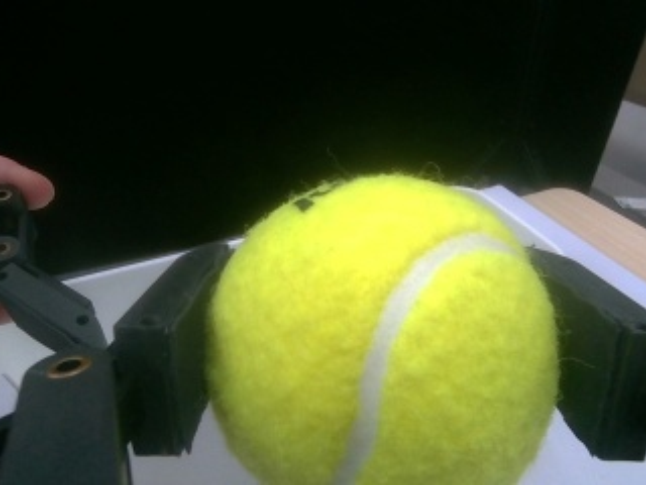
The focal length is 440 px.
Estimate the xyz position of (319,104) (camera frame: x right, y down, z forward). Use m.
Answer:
(-0.006, -0.290, 0.920)

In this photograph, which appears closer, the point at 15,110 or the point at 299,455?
the point at 299,455

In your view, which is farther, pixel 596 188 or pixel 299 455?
pixel 596 188

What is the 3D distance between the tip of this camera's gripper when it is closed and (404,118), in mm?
994

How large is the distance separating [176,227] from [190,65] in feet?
1.154

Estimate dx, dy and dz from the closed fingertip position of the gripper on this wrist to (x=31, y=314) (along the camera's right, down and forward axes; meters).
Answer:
(-0.088, 0.013, 0.005)

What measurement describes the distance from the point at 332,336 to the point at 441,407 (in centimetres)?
1.9

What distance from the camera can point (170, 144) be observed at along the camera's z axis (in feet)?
2.778

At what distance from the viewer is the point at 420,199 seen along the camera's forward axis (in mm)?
75

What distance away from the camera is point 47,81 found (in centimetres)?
70.9

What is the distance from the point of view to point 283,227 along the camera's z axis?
7.5cm

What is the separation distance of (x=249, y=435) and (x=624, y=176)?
218.9cm

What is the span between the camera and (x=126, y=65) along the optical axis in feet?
2.393

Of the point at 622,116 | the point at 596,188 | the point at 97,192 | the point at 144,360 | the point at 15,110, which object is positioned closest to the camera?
the point at 144,360

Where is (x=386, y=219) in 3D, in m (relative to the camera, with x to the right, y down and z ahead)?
(0.010, -0.004, 0.070)

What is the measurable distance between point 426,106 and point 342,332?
1.067 meters

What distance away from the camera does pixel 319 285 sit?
6.5 centimetres

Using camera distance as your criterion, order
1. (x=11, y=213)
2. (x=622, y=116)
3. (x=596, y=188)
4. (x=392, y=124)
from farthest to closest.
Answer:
(x=622, y=116)
(x=596, y=188)
(x=392, y=124)
(x=11, y=213)

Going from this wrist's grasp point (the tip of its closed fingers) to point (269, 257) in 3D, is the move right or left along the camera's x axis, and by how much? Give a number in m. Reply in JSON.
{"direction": "left", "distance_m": 0.020}

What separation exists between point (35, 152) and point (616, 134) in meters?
2.447

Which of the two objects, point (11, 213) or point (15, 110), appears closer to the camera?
point (11, 213)

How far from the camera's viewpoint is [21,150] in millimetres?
766

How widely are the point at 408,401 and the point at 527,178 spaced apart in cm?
144.3

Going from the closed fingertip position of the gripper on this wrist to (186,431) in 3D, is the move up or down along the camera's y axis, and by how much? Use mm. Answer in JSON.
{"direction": "down", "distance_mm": 25}

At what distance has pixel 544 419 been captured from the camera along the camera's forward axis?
75 millimetres

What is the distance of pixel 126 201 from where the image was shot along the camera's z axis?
2.912ft

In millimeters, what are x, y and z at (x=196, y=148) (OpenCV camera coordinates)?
(-249, -186, 871)
